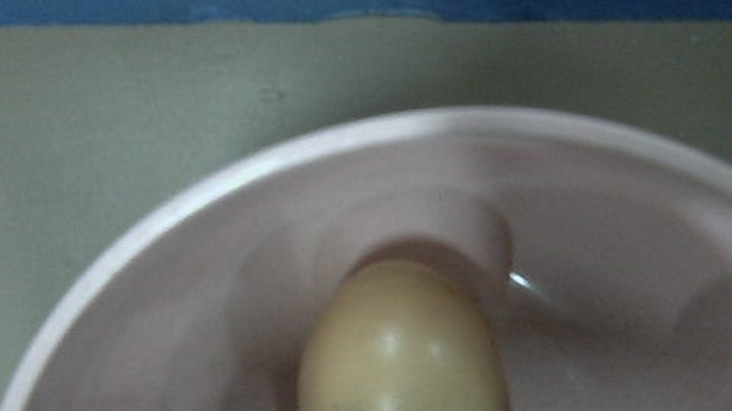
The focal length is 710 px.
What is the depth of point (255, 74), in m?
0.15
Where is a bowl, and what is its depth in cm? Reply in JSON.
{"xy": [692, 339], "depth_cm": 14.0}
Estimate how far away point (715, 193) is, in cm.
11.0
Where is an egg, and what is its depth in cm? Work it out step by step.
Position in the image: (402, 385)
Opposite edges: (300, 396), (507, 396)
Span in pixels = 507 - 300 = 207 px
Real span ≈ 4.2 cm
Depth = focal length * real span / span in pixels = 710 * 4.2 / 207 = 14.4 cm
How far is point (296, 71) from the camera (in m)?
0.15
